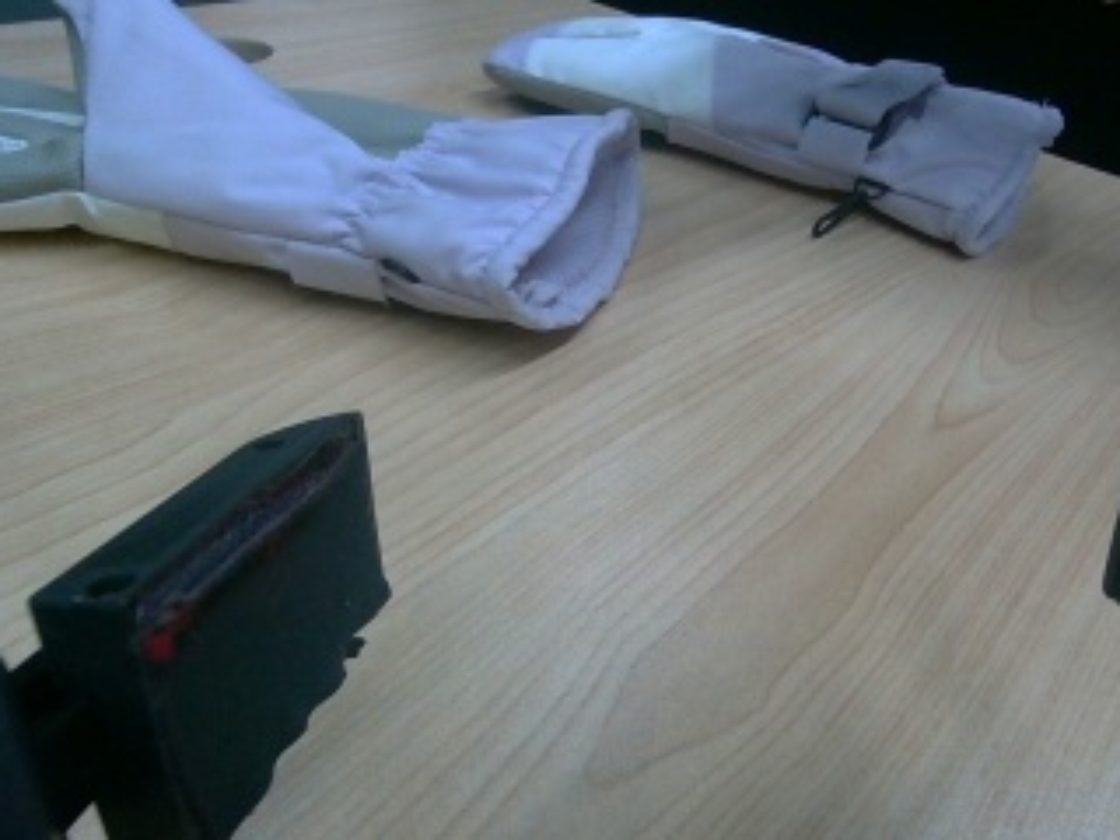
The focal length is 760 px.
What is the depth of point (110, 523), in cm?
15.3
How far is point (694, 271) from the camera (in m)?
0.26
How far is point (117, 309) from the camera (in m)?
0.21
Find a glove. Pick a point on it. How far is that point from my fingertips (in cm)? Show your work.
Where the fingertips would meet: pixel (737, 470), depth ~ 11.4 cm
Glove: pixel (925, 148), depth ~ 27.6 cm
Forward = object depth - fingertip depth = 27.6 - 11.4 = 16.2 cm
Right of the fingertips ~ 8.3 cm
Down from the fingertips ~ -10.7 cm
Straight-line distance = sqrt(forward**2 + right**2 + down**2) = sqrt(16.2**2 + 8.3**2 + (-10.7)**2) = 21.1 cm
